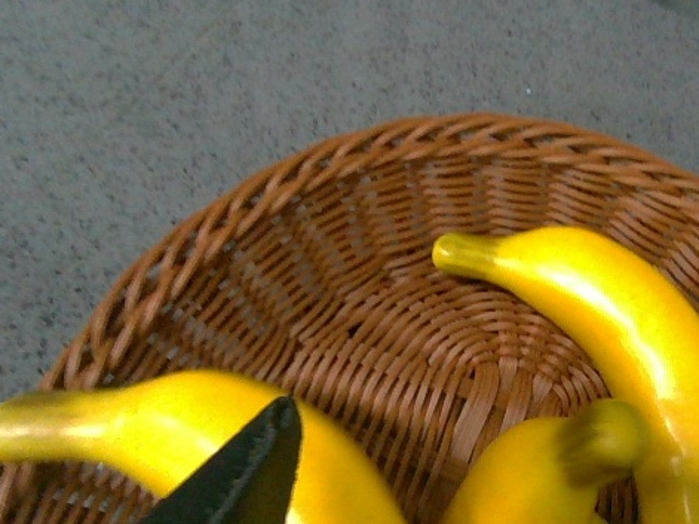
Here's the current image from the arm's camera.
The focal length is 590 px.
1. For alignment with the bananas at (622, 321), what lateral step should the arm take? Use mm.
Best guess: 56 mm to the right.
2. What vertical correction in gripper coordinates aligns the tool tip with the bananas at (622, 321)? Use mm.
It's 47 mm down.
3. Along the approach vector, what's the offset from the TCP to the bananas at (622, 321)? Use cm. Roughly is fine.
Estimated 9 cm.
